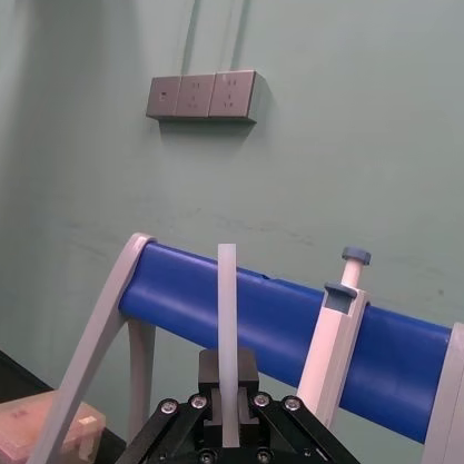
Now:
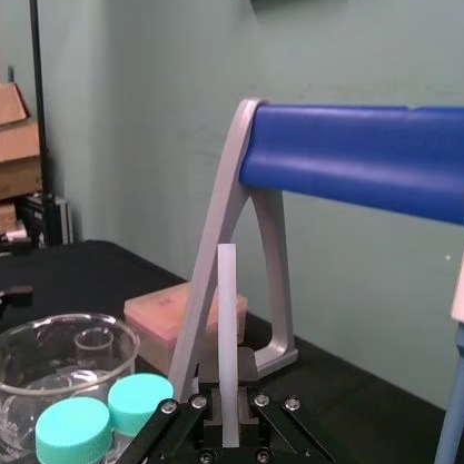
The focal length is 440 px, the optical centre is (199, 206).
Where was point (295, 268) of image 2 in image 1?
[159, 380]
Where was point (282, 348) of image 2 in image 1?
out of view
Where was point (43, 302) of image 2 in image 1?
out of view
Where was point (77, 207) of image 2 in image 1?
out of view
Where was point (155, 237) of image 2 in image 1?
[20, 325]
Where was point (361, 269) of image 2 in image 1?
hidden
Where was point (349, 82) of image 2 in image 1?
[232, 215]
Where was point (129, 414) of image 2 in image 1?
out of view
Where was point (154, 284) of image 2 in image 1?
[10, 386]
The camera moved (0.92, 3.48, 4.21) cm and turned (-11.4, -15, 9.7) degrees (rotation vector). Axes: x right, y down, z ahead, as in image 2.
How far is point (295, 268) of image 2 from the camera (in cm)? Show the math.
In image 1: (159, 380)
Lens distortion: small
With the camera's turn undone = (159, 380) rotated by (11.4, 15, -9.7) degrees = (296, 282)
Shift in y = 282 - 268 = 14 px
Pixels from centre = 282 - 206 = 76 px
Depth = (focal length * move down - pixels from centre * move ahead) / shift = (440 * 3.48 - 76 * 4.21) / 14 = (1531.2 - 319.96) / 14 = 1211.24 / 14 = 86.5 cm
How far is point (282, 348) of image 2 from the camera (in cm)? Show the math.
In image 1: out of view, so can't triangulate
Estimated depth ≈ 46.5 cm
